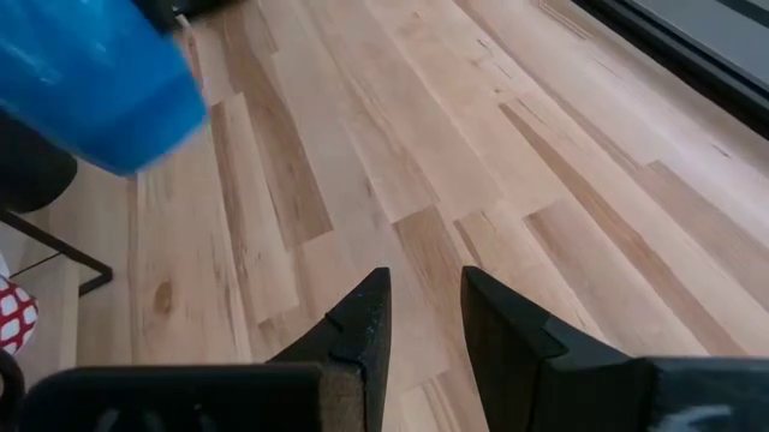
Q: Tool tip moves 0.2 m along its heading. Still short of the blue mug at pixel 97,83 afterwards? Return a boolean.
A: false
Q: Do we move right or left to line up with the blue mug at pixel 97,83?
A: Easy: left.
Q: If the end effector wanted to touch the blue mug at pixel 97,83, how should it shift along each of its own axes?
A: Move 0.139 m to the left, 0.051 m up and 0.083 m forward.
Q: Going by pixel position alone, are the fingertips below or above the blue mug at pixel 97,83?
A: The fingertips appear below the blue mug at pixel 97,83 in the picture.
